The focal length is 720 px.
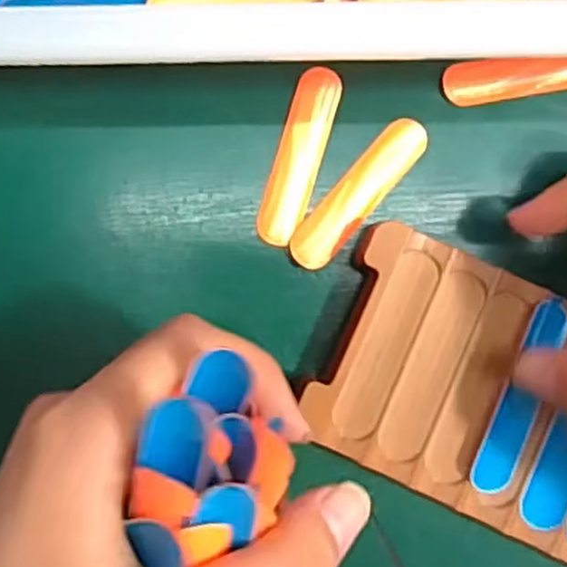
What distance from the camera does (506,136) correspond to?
262 millimetres

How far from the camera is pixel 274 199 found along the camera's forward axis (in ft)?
0.827

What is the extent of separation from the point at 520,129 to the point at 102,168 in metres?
0.185

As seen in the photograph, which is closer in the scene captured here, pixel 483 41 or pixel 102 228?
pixel 483 41

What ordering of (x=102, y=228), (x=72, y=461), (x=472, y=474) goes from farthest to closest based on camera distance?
(x=102, y=228) > (x=472, y=474) > (x=72, y=461)

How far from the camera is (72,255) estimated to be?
0.336 meters

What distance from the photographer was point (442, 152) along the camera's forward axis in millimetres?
258

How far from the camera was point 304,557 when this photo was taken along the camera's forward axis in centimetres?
17.5

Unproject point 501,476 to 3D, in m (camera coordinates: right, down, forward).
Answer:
(0.067, 0.059, 0.247)

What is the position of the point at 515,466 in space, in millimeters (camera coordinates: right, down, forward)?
(72, 55, 248)

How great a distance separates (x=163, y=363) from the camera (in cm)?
17.7

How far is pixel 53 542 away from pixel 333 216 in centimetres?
13.7

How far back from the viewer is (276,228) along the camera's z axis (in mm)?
252

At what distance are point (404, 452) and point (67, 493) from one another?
11.7cm

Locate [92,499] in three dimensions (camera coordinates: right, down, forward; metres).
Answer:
(-0.043, 0.048, 0.168)

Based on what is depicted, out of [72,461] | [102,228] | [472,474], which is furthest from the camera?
[102,228]

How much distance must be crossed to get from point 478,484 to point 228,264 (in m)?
0.164

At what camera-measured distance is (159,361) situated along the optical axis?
0.178m

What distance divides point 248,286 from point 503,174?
0.147m

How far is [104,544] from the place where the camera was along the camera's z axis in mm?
167

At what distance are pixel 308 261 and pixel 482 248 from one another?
73 mm

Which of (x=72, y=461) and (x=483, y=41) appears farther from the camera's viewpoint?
(x=483, y=41)

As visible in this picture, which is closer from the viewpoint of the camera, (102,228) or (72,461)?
(72,461)
